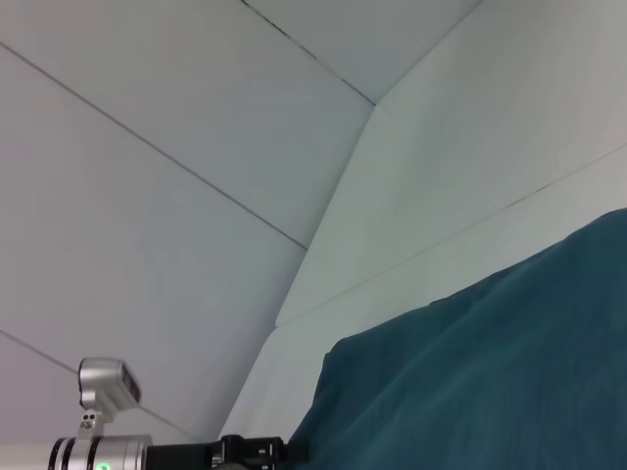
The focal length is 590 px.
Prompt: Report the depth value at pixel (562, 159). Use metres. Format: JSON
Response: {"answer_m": 0.541}

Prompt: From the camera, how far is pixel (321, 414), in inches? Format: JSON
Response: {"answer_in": 23.9}

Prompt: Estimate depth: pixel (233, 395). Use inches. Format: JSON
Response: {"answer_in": 41.3}

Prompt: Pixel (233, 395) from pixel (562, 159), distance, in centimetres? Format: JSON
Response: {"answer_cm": 71.8}

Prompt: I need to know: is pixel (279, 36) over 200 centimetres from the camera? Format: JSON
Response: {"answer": false}

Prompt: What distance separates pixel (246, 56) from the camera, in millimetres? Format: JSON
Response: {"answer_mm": 1208}

